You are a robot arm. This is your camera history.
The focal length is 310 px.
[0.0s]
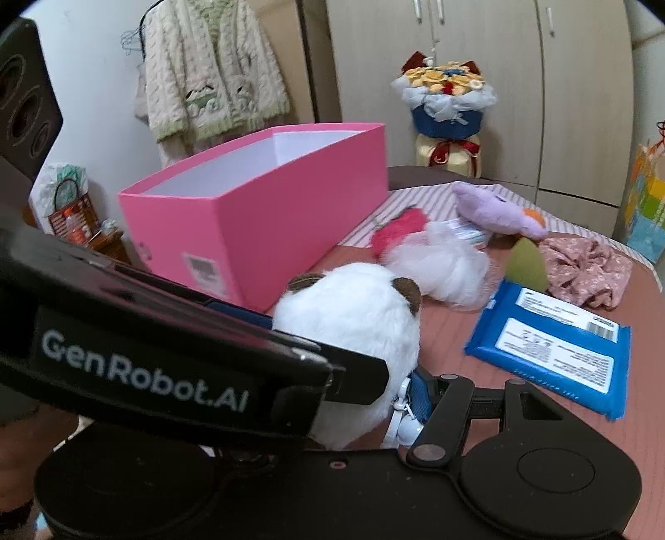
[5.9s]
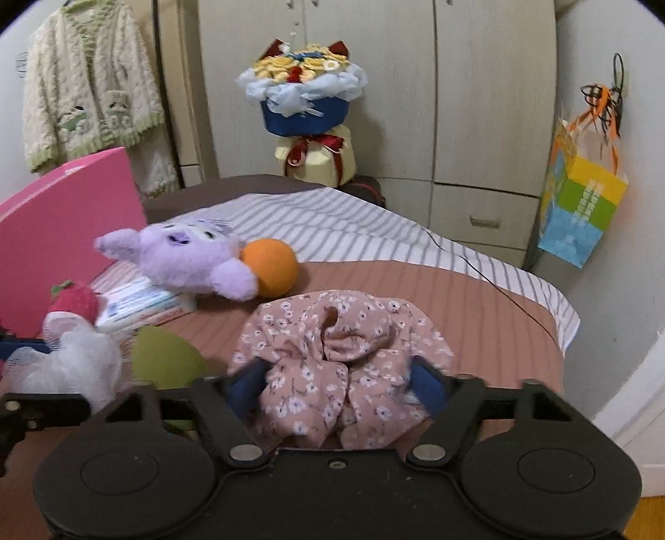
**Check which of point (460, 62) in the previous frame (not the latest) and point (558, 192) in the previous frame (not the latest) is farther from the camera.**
point (558, 192) in the previous frame (not the latest)

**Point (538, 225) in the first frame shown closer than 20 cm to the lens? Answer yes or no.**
no

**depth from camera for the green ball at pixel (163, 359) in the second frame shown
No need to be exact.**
13 cm

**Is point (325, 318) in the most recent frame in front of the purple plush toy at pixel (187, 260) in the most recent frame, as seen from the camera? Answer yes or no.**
yes

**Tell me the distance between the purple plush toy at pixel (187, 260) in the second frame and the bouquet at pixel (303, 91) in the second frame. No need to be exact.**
53 cm

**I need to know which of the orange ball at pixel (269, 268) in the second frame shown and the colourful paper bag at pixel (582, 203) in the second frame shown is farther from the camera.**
the colourful paper bag

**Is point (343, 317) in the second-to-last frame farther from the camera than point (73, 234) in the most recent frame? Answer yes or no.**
no

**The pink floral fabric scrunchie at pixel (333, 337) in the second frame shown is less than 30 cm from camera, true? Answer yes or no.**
yes

